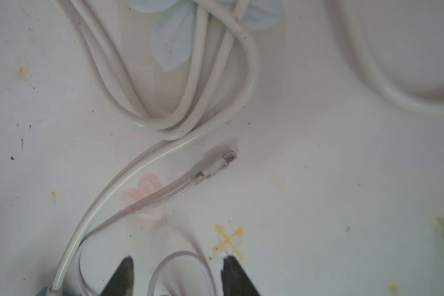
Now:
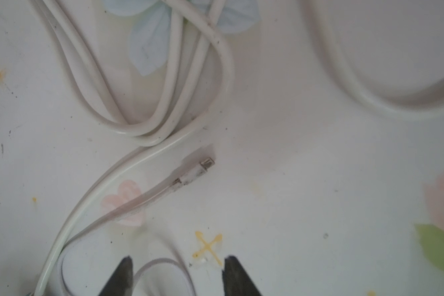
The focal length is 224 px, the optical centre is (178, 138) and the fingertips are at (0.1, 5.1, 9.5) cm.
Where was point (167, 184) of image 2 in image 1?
[189, 177]
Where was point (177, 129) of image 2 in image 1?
[200, 123]
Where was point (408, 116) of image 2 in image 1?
[433, 110]
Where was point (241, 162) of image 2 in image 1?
[263, 156]
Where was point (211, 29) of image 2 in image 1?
[238, 24]
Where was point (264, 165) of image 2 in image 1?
[286, 158]
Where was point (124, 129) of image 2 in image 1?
[147, 122]
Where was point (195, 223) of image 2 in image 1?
[216, 217]
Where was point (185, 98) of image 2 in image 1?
[208, 93]
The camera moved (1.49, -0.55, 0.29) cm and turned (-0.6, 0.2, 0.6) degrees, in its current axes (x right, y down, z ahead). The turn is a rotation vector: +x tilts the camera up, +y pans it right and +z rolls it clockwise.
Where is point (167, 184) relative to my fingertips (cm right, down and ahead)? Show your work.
In image 1: (189, 177)
Lens distortion: small
With the camera's turn undone = (189, 177) rotated by (0.6, -0.2, -0.6) degrees = (189, 174)
Shift in x = 189 - 167 = 22 px
Pixels from centre = 189 - 178 = 11 px
Depth = (focal length × move right - pixels from centre × move ahead) / shift = (224 × 1.49 - 11 × 0.29) / 22 = (333.76 - 3.19) / 22 = 330.57 / 22 = 15.0 cm
Right of the camera ≈ -0.7 cm
Down from the camera ≈ 2.9 cm
Offset = (right, down, depth) - fingertips = (-0.7, 2.9, 15.0) - (0.1, 5.1, 9.5) = (-0.8, -2.2, 5.5) cm
Is that point where the fingertips would close? no
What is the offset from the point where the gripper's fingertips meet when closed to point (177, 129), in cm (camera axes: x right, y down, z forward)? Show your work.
In image 1: (200, 123)
Lens distortion: small
With the camera's turn undone = (200, 123) rotated by (0.6, -0.2, -0.6) degrees = (199, 120)
Shift in x = 199 - 177 = 22 px
Pixels from centre = 199 - 178 = 21 px
Depth = (focal length × move right - pixels from centre × move ahead) / shift = (224 × 1.49 - 21 × 0.29) / 22 = (333.76 - 6.09) / 22 = 327.67 / 22 = 14.9 cm
Right of the camera = (x - centre x) × depth / focal length = (177 - 178) × 14.9 / 224 = -0.1 cm
Down from the camera = (y - centre y) × depth / focal length = (129 - 138) × 14.9 / 224 = -0.6 cm
Offset = (right, down, depth) - fingertips = (-0.1, -0.6, 14.9) - (0.1, 5.1, 9.5) = (-0.2, -5.7, 5.4) cm
Is that point where the fingertips would close? no
